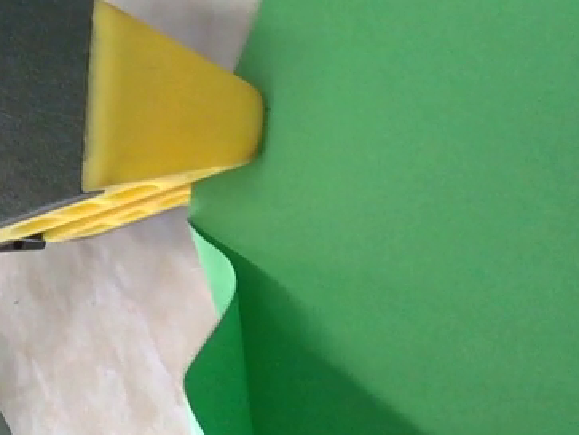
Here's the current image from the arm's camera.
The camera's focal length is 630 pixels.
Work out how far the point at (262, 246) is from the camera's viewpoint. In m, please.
I'd say 0.137 metres.

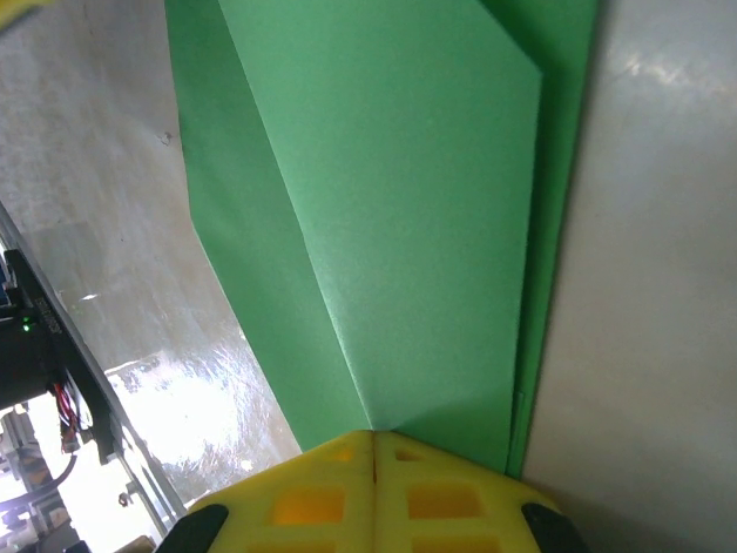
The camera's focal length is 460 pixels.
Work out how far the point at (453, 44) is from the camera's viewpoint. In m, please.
I'd say 0.057 metres.

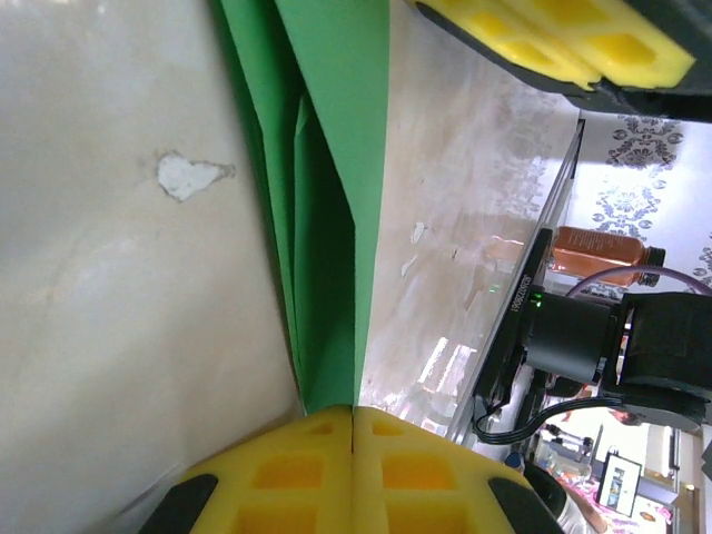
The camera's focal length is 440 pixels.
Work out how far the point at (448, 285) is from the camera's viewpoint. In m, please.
I'd say 0.168 metres.

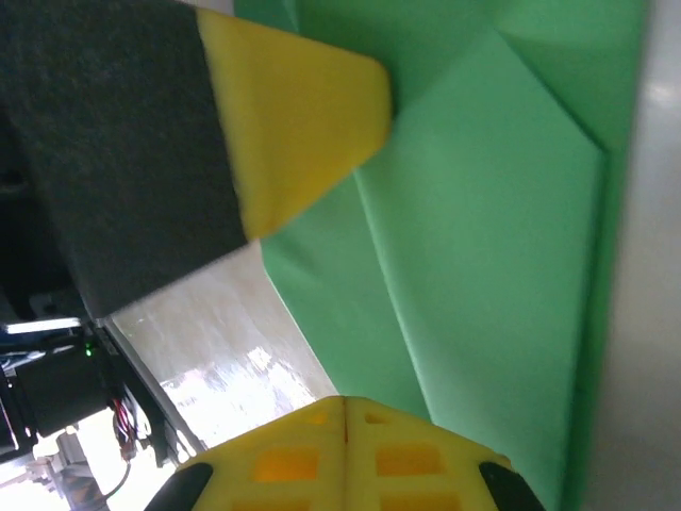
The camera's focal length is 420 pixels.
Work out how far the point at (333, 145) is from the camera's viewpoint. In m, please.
I'd say 0.075 metres.

